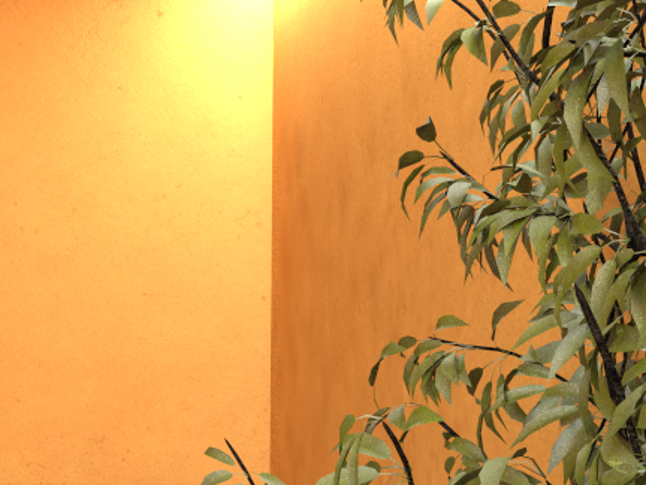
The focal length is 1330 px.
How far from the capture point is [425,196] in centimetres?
294

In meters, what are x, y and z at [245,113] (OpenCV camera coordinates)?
(-0.28, -0.46, 4.82)

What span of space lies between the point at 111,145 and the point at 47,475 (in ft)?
3.86

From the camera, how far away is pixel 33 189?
4.65 m

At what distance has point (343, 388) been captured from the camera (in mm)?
3688

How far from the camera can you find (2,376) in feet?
15.1

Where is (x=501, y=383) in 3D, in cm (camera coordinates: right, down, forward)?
(23, 18, 170)

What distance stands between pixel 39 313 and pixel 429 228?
214 centimetres

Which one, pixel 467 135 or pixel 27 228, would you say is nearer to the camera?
pixel 467 135

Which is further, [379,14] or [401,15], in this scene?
[379,14]

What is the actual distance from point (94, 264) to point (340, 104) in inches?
52.3

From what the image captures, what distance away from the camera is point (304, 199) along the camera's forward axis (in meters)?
4.26

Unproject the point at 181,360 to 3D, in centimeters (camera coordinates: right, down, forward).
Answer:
(-51, 42, 474)

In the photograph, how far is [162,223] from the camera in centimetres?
474

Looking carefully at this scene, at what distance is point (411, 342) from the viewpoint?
1.85 m

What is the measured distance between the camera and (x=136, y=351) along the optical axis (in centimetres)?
471

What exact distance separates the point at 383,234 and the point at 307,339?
967 millimetres

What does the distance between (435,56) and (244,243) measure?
203 centimetres

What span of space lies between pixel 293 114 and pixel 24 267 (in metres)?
1.09

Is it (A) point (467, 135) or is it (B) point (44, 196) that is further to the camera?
(B) point (44, 196)

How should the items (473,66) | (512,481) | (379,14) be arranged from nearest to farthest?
1. (512,481)
2. (473,66)
3. (379,14)

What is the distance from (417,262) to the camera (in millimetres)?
2994

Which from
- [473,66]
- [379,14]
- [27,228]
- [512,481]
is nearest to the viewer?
[512,481]
